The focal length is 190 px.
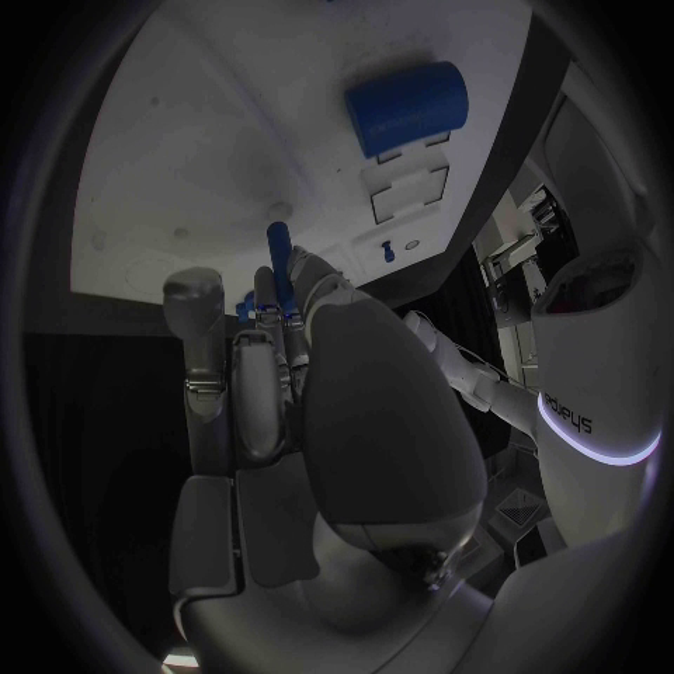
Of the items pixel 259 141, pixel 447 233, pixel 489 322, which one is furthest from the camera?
pixel 489 322

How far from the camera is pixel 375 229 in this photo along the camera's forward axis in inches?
7.75

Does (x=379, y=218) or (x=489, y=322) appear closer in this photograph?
(x=379, y=218)

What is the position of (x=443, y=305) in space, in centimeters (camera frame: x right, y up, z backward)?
(82.2, 18.2, -125.8)

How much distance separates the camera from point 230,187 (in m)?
0.09

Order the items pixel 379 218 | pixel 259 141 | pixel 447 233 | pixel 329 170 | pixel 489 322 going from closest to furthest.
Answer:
pixel 259 141 → pixel 329 170 → pixel 379 218 → pixel 447 233 → pixel 489 322

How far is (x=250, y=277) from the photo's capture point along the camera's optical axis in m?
0.20

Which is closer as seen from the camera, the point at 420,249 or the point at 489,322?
the point at 420,249

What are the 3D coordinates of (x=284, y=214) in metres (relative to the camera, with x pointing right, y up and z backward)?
(-0.035, 0.073, -0.128)

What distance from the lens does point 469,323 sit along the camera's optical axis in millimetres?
1182

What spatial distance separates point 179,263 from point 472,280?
5.185ft

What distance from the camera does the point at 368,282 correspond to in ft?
1.16

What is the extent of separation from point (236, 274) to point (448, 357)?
531 mm

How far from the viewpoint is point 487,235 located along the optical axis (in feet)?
3.27

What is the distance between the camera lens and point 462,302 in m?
1.19

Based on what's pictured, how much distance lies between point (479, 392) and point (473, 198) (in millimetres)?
487

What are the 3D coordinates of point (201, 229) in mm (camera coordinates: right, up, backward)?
(-91, 60, -106)

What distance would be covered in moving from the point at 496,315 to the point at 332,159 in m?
1.73

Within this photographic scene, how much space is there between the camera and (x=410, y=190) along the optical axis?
0.416 feet

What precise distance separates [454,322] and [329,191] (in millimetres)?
1415

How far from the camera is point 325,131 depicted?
0.09 metres

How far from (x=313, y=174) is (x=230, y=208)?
0.195 ft

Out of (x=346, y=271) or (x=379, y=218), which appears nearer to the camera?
(x=379, y=218)
